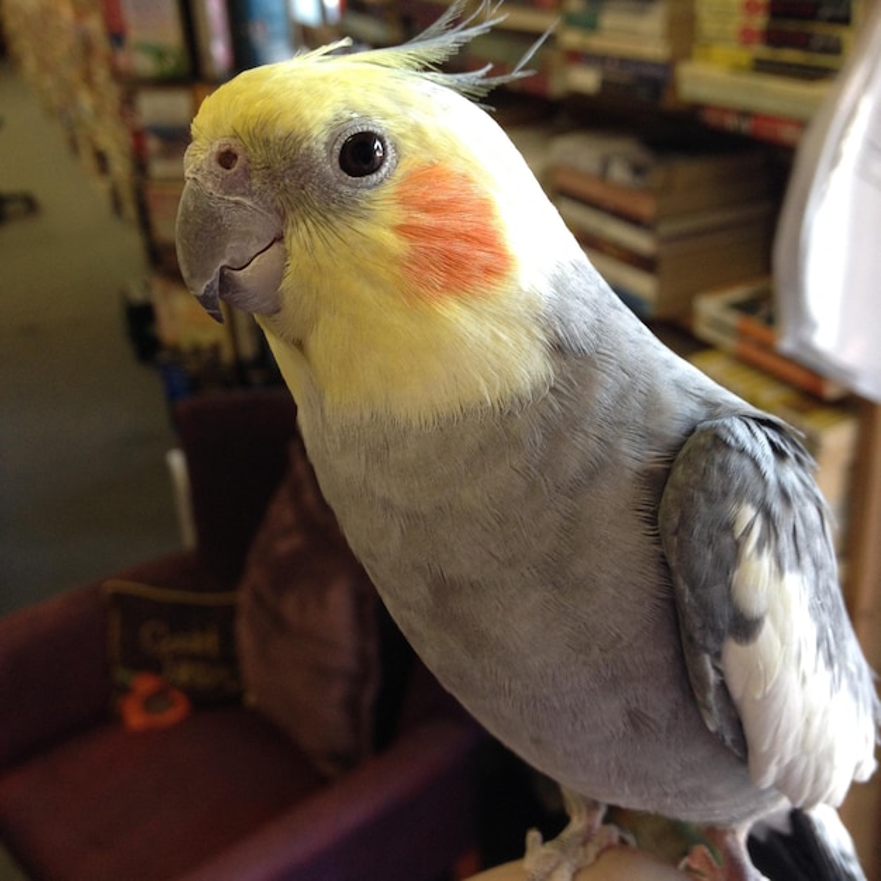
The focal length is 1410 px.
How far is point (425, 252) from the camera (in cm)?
75.9
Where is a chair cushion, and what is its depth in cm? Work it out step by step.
Location: (310, 626)
Edge pixels: (293, 441), (330, 773)
Size in the image = sqrt((330 - 293)^2 + (773 - 441)^2) = 334 px
Real size ≈ 40.0 cm
Depth = focal length * real size / size in the image = 1410 * 40.0 / 334 = 168.9 cm
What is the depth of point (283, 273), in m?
0.760
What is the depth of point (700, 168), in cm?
150.5
